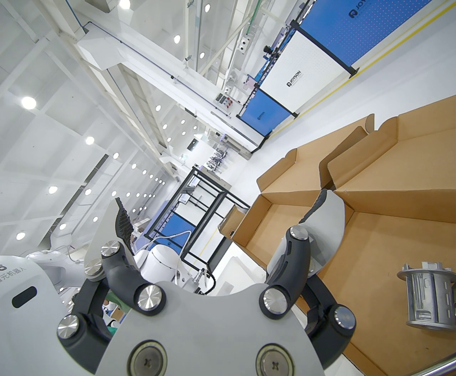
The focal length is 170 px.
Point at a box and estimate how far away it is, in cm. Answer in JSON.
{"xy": [236, 213], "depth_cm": 161.5}
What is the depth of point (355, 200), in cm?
30.7
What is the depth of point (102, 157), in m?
4.010
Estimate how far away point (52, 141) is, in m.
2.744
